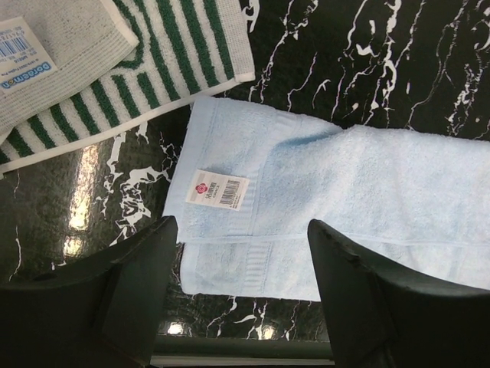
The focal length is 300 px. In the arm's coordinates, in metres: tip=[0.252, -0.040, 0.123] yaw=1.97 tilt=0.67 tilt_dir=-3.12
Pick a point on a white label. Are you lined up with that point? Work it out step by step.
White label: pixel (211, 189)
Spot straight below the gripper: (209, 181)
Gap right in the image ~ 0.002 m
Gap up in the image ~ -0.007 m
Image right, in the arm's axes = (cos(yaw), sin(yaw)) = (cos(1.97), sin(1.97)) = (-0.389, 0.921)
Image up, in the arm's axes = (-sin(yaw), cos(yaw)) = (-0.921, -0.389)
Move = gap right * image right + gap up * image up = 0.002 * (-0.389, 0.921) + (-0.007) * (-0.921, -0.389) = (0.006, 0.005) m
New position = tip + move = (0.252, -0.040) + (0.006, 0.005) = (0.258, -0.035) m
Length of the move = sqrt(0.006**2 + 0.005**2) = 0.008 m
Lined up (within 0.02 m)? 0.008 < 0.02, so yes
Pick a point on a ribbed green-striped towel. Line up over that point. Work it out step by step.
Ribbed green-striped towel: pixel (193, 51)
Spot straight below the gripper: (209, 181)
Gap right in the image ~ -0.009 m
Gap up in the image ~ 0.097 m
Image right, in the arm's axes = (cos(yaw), sin(yaw)) = (cos(1.97), sin(1.97)) = (-0.389, 0.921)
Image up, in the arm's axes = (-sin(yaw), cos(yaw)) = (-0.921, -0.389)
Move = gap right * image right + gap up * image up = -0.009 * (-0.389, 0.921) + 0.097 * (-0.921, -0.389) = (-0.086, -0.046) m
New position = tip + move = (0.252, -0.040) + (-0.086, -0.046) = (0.166, -0.086) m
Length of the move = sqrt((-0.086)**2 + (-0.046)**2) = 0.098 m
Lined up before the move (within 0.02 m)? 0.098 >= 0.02, so no
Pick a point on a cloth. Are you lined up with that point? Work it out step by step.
Cloth: pixel (406, 192)
Spot straight below the gripper: (209, 181)
Gap right in the image ~ 0.202 m
Gap up in the image ~ -0.022 m
Image right, in the arm's axes = (cos(yaw), sin(yaw)) = (cos(1.97), sin(1.97)) = (-0.389, 0.921)
Image up, in the arm's axes = (-sin(yaw), cos(yaw)) = (-0.921, -0.389)
Move = gap right * image right + gap up * image up = 0.202 * (-0.389, 0.921) + (-0.022) * (-0.921, -0.389) = (-0.058, 0.195) m
New position = tip + move = (0.252, -0.040) + (-0.058, 0.195) = (0.194, 0.155) m
Length of the move = sqrt((-0.058)**2 + 0.195**2) = 0.203 m
Lined up (within 0.02 m)? 0.203 >= 0.02, so no
